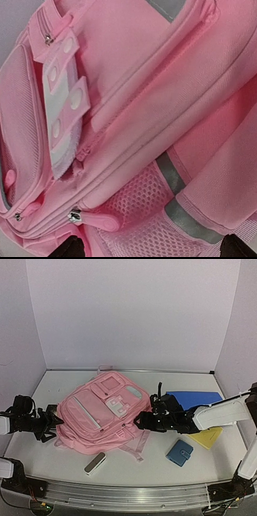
Is the gripper's aim off the grey strip at (174, 181) by no more than 0.03 m?
A) Yes B) No

A

How far is the grey strip at (174, 181) beyond where the jaws currently end, along the gripper axis?
A) 0.08 m B) 0.06 m C) 0.04 m

C

